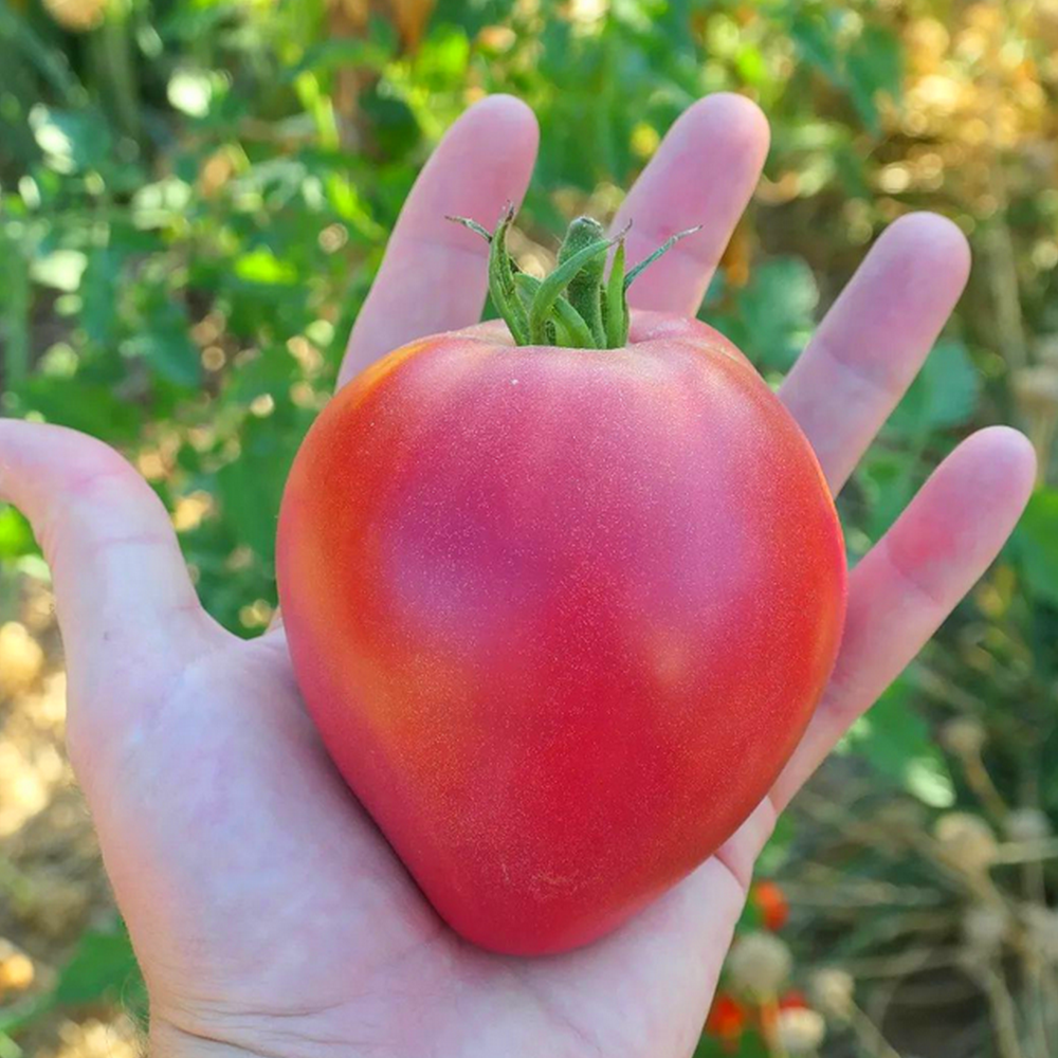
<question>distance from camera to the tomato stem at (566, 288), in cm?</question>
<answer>About 26.0 centimetres.</answer>
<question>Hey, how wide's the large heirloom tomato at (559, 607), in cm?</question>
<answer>It measures about 7.6 centimetres.</answer>
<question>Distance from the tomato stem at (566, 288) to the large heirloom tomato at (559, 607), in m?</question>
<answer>About 0.045 metres.</answer>
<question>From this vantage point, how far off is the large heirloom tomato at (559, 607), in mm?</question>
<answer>The large heirloom tomato at (559, 607) sits about 249 millimetres away.</answer>
